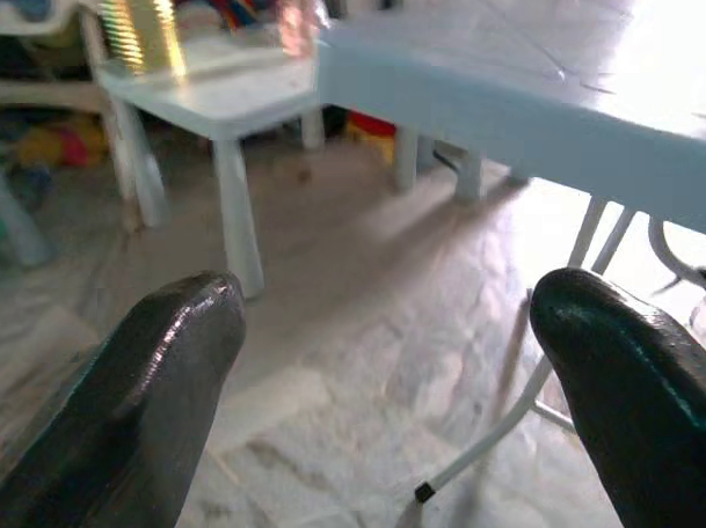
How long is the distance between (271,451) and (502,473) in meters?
0.435

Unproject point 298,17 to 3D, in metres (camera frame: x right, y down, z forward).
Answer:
(-0.129, -0.584, 1.128)

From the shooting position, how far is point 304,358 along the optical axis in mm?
1054

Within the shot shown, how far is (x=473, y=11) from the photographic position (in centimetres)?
42.3

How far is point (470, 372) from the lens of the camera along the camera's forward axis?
1044 millimetres

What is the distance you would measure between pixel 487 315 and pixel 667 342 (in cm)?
115.1

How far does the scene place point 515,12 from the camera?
1.425 ft

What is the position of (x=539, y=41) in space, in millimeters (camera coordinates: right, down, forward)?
(143, -171, 362)

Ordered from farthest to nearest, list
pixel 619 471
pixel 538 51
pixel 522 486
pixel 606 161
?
pixel 522 486 → pixel 538 51 → pixel 606 161 → pixel 619 471

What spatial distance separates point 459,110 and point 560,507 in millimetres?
803

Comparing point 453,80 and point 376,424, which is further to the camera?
point 376,424

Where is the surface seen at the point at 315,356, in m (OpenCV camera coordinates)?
(-0.083, 0.207, 1.060)

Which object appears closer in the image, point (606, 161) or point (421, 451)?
point (606, 161)

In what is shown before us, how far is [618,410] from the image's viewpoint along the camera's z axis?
7.4 centimetres

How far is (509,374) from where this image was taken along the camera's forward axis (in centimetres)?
104.4

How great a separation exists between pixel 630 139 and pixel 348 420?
2.639 feet

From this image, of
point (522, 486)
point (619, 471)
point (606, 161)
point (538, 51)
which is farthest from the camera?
point (522, 486)

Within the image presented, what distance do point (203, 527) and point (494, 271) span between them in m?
0.922

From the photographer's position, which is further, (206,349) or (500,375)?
(500,375)

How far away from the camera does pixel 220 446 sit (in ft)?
2.943

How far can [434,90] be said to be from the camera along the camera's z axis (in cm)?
31.9

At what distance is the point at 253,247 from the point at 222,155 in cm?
23.9

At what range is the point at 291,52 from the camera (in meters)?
1.196
